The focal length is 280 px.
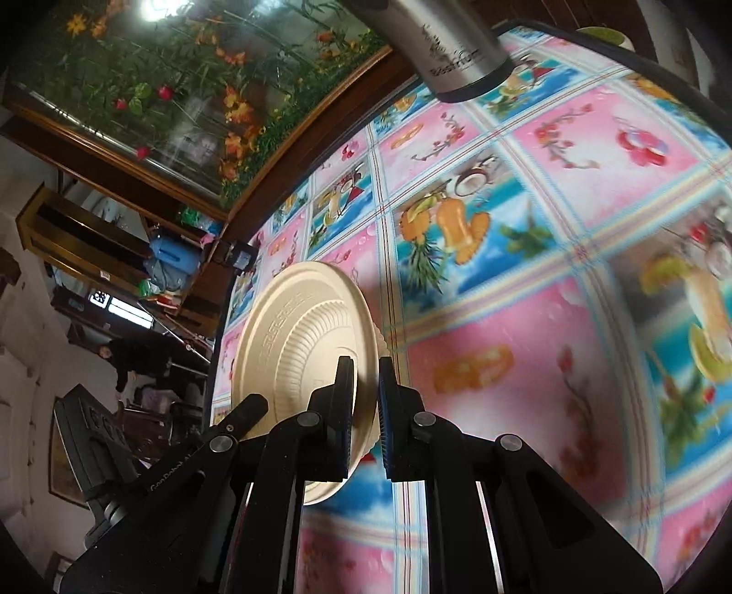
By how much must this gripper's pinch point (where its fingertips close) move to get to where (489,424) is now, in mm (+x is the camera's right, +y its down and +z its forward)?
(69, 33, 3)

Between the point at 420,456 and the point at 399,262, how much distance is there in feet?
0.598

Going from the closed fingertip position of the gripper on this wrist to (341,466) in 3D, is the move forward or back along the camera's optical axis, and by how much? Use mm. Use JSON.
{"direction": "back", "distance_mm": 61}

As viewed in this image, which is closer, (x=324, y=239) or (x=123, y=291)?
(x=324, y=239)

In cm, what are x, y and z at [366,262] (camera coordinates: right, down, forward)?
(0.4, -3.5, 26.9)

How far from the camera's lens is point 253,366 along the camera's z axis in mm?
198

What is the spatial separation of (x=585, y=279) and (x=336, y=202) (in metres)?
0.324

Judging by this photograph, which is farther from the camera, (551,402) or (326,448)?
(551,402)

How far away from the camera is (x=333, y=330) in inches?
7.45

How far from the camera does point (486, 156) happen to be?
0.205m

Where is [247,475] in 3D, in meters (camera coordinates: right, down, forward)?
(-0.033, 0.051, 0.064)

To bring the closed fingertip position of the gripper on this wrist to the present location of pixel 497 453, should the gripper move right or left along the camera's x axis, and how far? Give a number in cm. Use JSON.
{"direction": "right", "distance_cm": 3.7}

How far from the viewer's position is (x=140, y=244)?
1692 mm

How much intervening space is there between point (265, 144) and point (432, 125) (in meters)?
1.050

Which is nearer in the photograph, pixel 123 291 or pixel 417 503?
pixel 417 503

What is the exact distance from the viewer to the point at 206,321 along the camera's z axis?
203.0cm

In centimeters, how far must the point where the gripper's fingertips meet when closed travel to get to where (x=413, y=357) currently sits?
6.9

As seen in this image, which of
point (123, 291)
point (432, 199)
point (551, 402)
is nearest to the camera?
point (551, 402)

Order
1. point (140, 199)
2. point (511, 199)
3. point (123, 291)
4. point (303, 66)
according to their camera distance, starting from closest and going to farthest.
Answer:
point (511, 199) → point (303, 66) → point (140, 199) → point (123, 291)

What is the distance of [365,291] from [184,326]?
2344 mm

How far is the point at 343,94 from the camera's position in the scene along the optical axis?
0.863 m

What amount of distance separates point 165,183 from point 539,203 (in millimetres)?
1566

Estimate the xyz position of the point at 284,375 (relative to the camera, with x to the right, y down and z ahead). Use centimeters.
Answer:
(-5.8, 5.8, 20.2)

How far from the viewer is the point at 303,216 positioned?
44.5 centimetres

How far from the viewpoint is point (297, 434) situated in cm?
7.3

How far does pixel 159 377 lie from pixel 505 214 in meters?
4.456

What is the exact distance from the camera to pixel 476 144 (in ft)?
0.717
